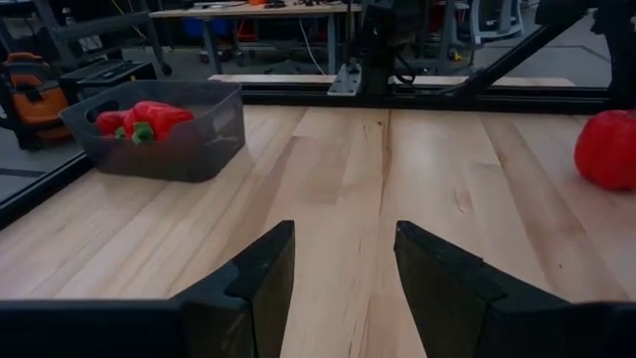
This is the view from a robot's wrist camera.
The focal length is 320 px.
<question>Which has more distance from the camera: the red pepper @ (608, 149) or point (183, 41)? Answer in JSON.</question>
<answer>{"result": "point (183, 41)"}</answer>
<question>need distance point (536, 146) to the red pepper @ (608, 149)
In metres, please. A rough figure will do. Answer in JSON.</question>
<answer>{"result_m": 0.10}</answer>
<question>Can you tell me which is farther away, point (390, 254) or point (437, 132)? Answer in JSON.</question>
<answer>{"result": "point (437, 132)"}</answer>
